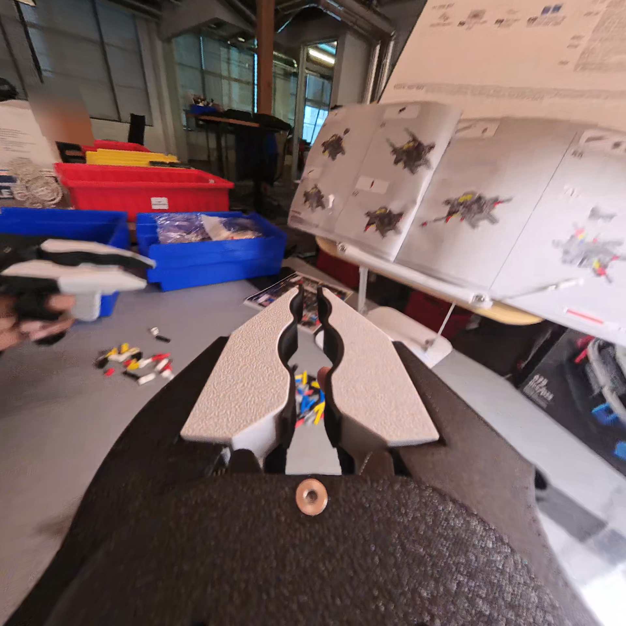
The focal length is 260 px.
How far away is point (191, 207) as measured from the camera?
79.4 cm

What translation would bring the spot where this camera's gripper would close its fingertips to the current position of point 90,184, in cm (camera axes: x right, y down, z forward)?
(-51.8, -28.5, 45.9)

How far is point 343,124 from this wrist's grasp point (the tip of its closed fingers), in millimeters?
385

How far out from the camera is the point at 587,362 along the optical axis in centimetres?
33.6

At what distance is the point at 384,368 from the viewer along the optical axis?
0.271 feet

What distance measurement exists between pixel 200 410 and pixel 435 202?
35.9 centimetres

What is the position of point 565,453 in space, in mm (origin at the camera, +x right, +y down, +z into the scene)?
(323, 179, 336)

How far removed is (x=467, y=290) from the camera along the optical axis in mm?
309

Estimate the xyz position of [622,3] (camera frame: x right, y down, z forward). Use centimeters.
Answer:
(32.5, -32.5, 27.6)

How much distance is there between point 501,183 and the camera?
294mm

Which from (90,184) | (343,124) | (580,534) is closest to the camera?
(580,534)

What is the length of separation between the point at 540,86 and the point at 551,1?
106mm

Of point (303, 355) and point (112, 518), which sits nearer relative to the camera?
point (112, 518)

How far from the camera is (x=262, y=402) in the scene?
7.2 centimetres

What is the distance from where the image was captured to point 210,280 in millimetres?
563

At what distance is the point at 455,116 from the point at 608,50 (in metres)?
0.147

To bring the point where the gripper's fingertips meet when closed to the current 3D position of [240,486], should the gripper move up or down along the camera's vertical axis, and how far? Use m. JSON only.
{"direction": "down", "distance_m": 0.048}

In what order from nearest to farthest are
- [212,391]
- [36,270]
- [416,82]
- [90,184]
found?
[212,391] < [36,270] < [416,82] < [90,184]

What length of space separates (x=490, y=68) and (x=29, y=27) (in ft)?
25.501

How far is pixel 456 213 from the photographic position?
0.315 metres

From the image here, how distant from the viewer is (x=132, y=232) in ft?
2.197

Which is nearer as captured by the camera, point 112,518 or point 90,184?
point 112,518

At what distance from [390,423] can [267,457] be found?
25.9 cm

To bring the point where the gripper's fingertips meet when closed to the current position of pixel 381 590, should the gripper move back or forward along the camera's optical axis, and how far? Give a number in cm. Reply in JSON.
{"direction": "back", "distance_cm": 11.3}

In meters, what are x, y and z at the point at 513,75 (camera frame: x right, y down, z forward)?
(0.236, -0.280, 0.310)

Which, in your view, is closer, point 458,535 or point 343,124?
point 458,535
